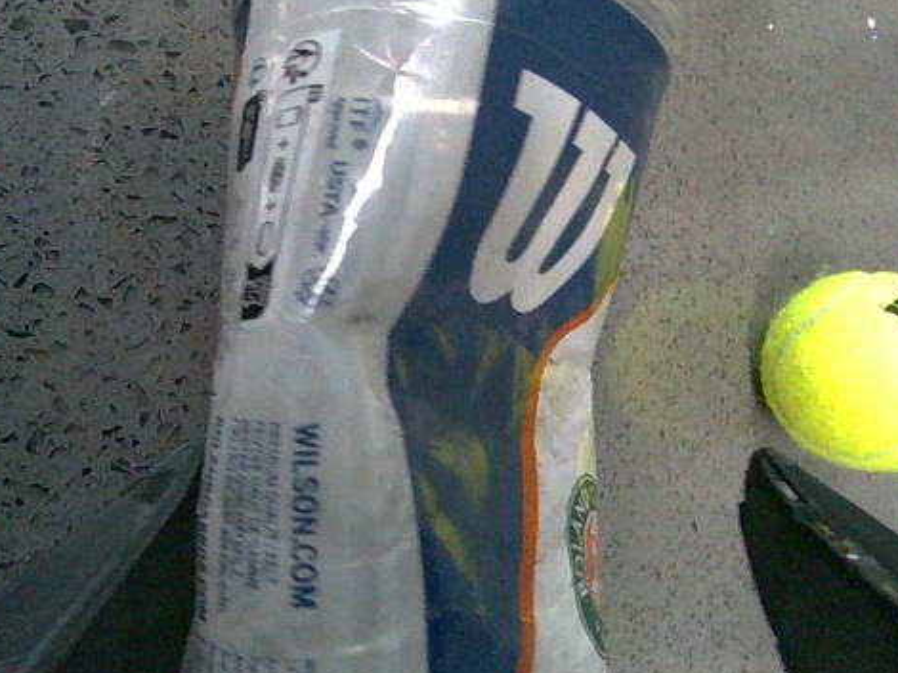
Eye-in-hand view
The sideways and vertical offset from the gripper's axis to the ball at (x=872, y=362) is 5.3 inches to the right and 2.5 inches down.
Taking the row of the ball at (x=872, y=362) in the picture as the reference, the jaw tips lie below it.
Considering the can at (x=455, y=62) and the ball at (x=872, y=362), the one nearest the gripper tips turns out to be the can.
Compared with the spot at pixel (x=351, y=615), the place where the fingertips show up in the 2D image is higher.
